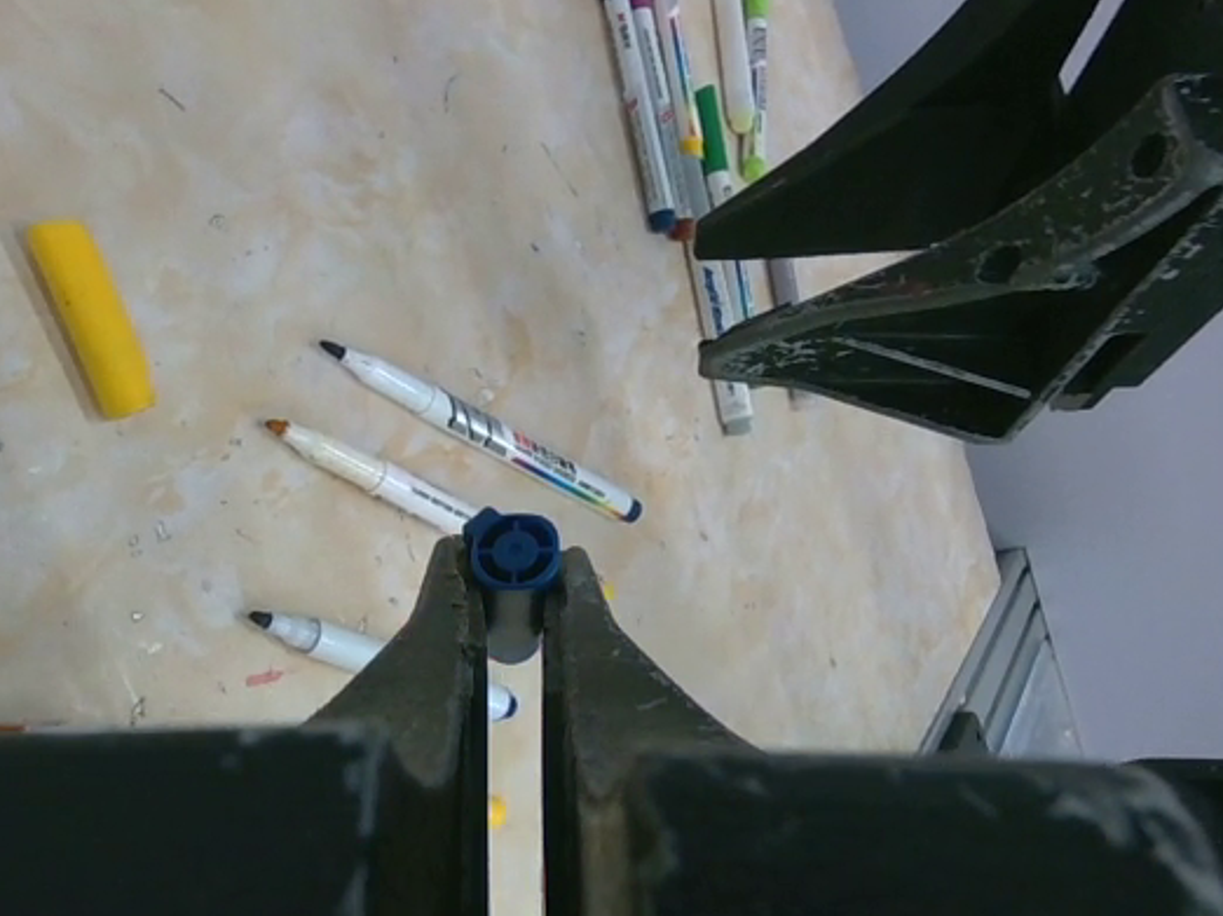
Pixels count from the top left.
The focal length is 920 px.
The actual length of the yellow cap near x=76, y=275 is close to 4.1 cm.
The yellow cap near x=76, y=275 is roughly 1.3 cm across.
The camera's distance to the yellow cap near x=76, y=275 comes out to 18.7 cm.
